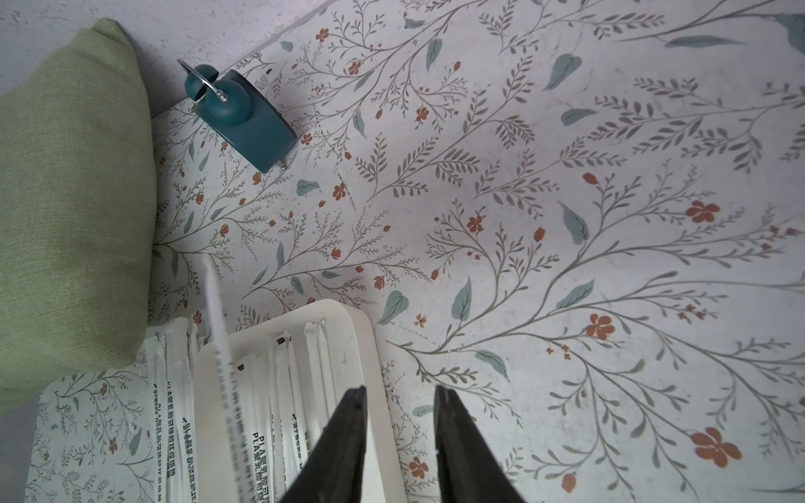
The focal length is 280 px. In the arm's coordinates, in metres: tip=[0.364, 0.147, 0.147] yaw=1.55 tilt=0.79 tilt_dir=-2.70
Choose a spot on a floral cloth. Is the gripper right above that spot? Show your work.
Floral cloth: at (538, 189)
Where the gripper would land: (473, 357)
Offset right in the picture ~ 0.056 m
Offset up in the picture ~ 0.118 m
Picture right, in the arm's axes = (cos(yaw), sin(yaw)) = (cos(1.55), sin(1.55)) = (0.021, 1.000)
Picture up, in the arm's axes = (-sin(yaw), cos(yaw)) = (-1.000, 0.021)
Move = offset right * picture right + offset up * picture up = 0.056 * (0.021, 1.000) + 0.118 * (-1.000, 0.021) = (-0.117, 0.058) m
Target = tip + move = (0.364, 0.147) + (-0.117, 0.058) = (0.247, 0.205) m
Distance to move = sqrt((-0.117)**2 + 0.058**2) = 0.131 m
Lined up (within 0.02 m)? 0.131 >= 0.02, so no
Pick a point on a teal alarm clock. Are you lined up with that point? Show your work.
Teal alarm clock: at (233, 107)
Where the gripper would land: (473, 357)
Offset right in the picture ~ -0.188 m
Offset up in the picture ~ 0.201 m
Picture right, in the arm's axes = (cos(yaw), sin(yaw)) = (cos(1.55), sin(1.55)) = (0.021, 1.000)
Picture up, in the arm's axes = (-sin(yaw), cos(yaw)) = (-1.000, 0.021)
Move = offset right * picture right + offset up * picture up = -0.188 * (0.021, 1.000) + 0.201 * (-1.000, 0.021) = (-0.205, -0.184) m
Target = tip + move = (0.364, 0.147) + (-0.205, -0.184) = (0.159, -0.037) m
Distance to move = sqrt((-0.205)**2 + (-0.184)**2) = 0.275 m
Lined up (within 0.02 m)? 0.275 >= 0.02, so no
